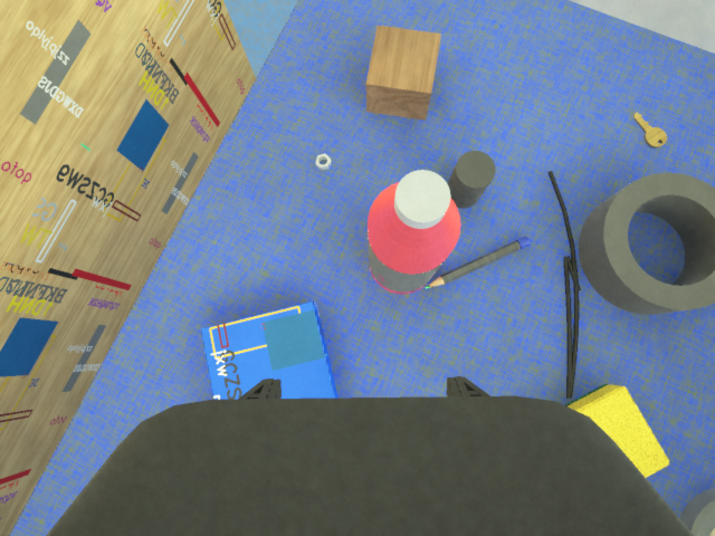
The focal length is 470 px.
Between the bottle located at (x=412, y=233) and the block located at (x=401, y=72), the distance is 21 centimetres.
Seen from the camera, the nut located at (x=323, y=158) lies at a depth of 45 centimetres.
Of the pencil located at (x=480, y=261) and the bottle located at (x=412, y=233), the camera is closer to the bottle.
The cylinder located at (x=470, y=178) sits 39 centimetres from the camera.
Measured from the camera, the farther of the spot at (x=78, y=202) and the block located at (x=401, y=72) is the spot at (x=78, y=202).
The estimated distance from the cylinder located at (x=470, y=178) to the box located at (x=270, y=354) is 22 centimetres.
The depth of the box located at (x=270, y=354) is 40 centimetres.
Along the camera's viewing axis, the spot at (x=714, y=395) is 41 centimetres out.
